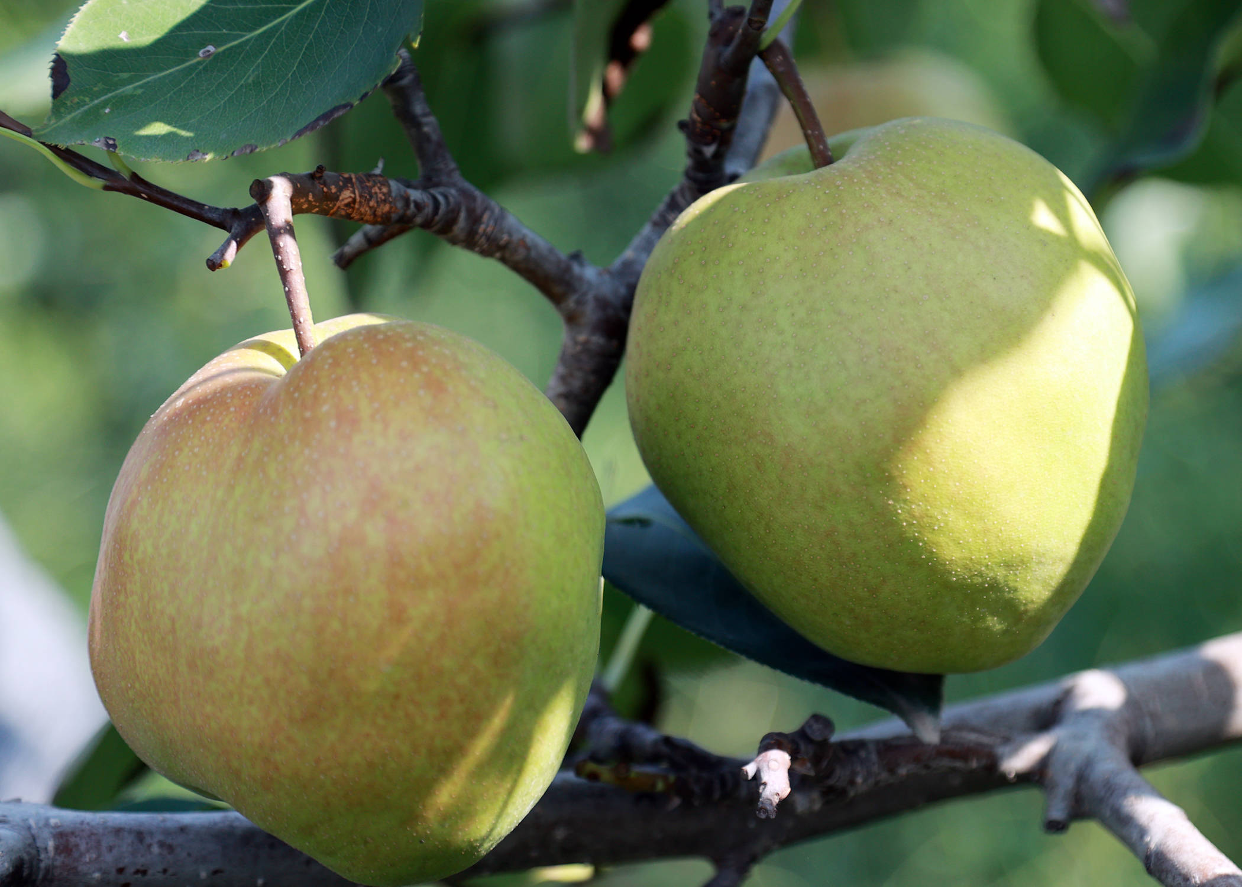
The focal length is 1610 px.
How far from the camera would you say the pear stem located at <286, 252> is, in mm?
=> 225 mm.
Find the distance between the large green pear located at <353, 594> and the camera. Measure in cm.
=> Close to 20.9 cm.
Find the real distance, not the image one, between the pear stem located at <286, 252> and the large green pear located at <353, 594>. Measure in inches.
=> That's roughly 2.0 in.
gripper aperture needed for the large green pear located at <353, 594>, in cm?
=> 7.6 cm wide.
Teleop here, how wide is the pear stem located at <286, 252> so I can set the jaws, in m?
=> Best guess: 0.003 m.
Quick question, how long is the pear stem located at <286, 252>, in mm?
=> Approximately 25 mm.
